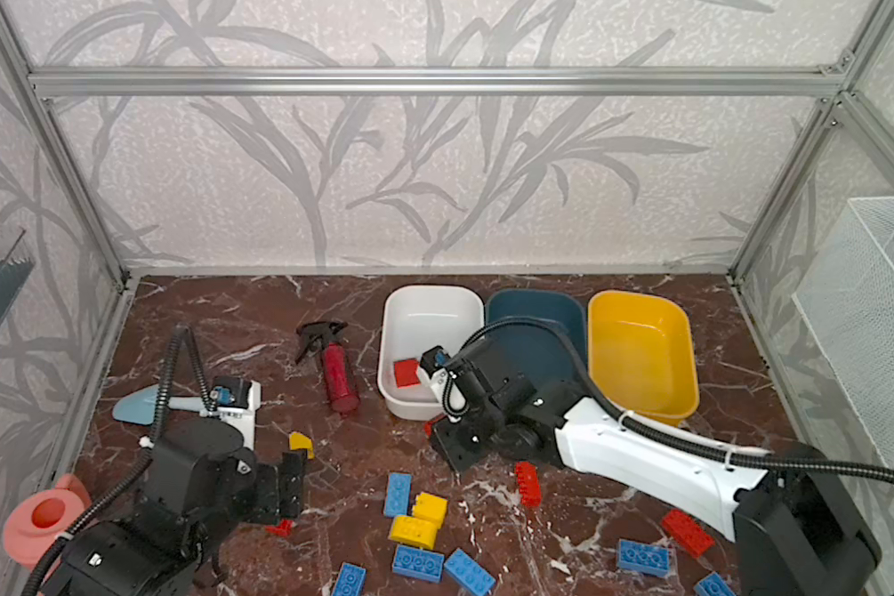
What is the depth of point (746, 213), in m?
1.187
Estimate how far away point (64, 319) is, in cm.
110.5
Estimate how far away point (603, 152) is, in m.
1.083
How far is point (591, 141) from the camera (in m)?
1.071
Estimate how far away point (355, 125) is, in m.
1.041
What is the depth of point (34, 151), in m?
1.010
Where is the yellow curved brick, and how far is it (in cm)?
(415, 531), 89.2 cm
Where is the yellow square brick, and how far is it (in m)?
(427, 504), 0.911 m
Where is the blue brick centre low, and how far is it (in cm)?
(416, 562), 86.3 cm
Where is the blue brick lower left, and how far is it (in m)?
(346, 594), 0.838 m
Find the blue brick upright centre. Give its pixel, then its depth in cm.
(398, 491), 95.0 cm
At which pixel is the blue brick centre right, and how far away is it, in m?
(474, 578), 0.860 m
